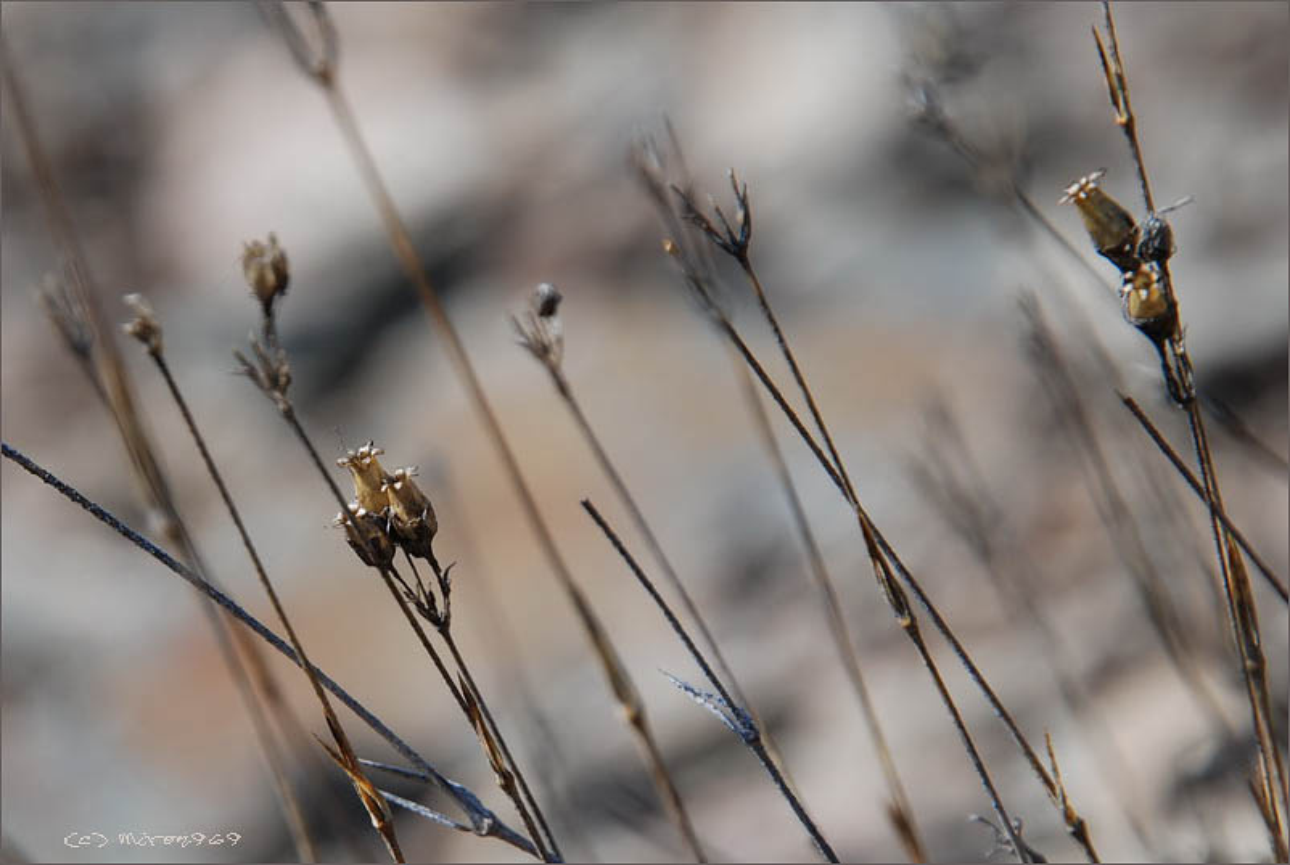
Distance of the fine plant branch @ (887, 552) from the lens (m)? The fine plant branch @ (887, 552) sits about 0.16 metres away.
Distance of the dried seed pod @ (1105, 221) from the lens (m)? The dried seed pod @ (1105, 221) sits about 0.15 metres away.
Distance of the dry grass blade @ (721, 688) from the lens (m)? The dry grass blade @ (721, 688) sits about 0.16 metres away.
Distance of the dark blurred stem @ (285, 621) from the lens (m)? The dark blurred stem @ (285, 621) sits about 0.15 metres away.
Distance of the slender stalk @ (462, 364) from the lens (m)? The slender stalk @ (462, 364) sits about 0.18 metres away.
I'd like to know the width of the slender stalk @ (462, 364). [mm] About 2 millimetres, judging by the image.
